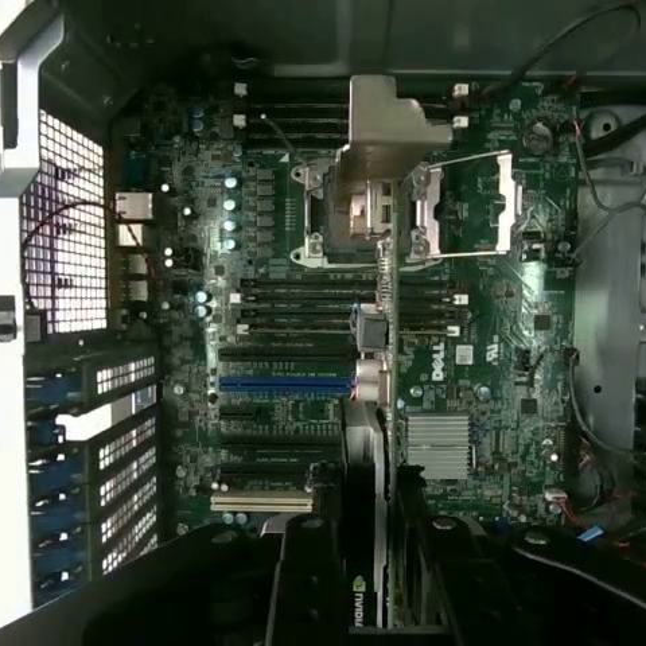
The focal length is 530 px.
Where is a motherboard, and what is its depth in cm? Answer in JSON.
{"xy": [319, 306], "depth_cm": 36.2}
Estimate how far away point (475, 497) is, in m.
0.369
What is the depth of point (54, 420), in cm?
26.0
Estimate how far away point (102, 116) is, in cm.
31.0
